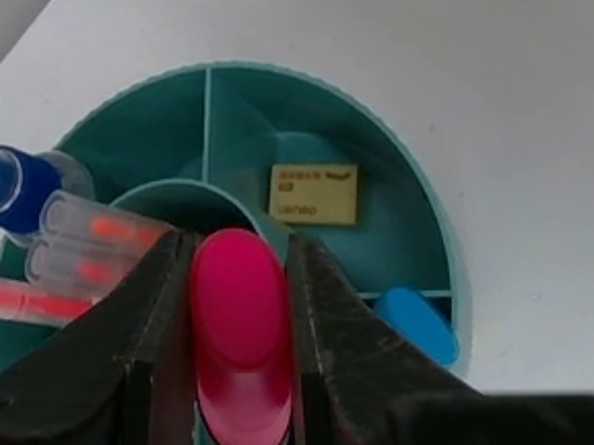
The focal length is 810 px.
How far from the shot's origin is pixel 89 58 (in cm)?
37.9

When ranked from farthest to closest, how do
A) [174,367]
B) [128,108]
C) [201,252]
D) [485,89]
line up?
[485,89], [128,108], [201,252], [174,367]

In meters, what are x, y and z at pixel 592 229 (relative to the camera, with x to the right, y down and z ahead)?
(0.109, 0.002, 0.301)

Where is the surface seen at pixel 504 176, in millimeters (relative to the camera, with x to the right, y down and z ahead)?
(80, -18, 314)

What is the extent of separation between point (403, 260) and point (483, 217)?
4.2 centimetres

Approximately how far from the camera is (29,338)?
262mm

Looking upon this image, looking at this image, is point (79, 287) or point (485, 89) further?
point (485, 89)

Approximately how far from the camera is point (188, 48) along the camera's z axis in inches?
14.35

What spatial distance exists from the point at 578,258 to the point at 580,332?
27mm

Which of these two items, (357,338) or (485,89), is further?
(485,89)

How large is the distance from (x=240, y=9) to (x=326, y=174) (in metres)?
0.11

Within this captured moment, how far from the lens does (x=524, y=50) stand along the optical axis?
320mm

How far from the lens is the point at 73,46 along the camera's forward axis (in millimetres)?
383

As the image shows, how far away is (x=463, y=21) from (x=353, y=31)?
0.151 feet

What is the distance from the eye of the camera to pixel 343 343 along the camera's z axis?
89 millimetres

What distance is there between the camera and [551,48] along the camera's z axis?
0.32 m

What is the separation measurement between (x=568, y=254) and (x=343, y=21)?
0.440 ft

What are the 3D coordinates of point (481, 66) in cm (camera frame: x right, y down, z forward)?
(7.5, -6.3, 32.4)

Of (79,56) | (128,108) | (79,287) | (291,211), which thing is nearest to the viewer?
(79,287)

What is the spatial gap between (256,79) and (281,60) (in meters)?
0.10

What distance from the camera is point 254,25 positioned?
1.170 ft

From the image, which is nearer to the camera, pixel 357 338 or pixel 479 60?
pixel 357 338

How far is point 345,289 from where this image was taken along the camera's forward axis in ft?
0.36
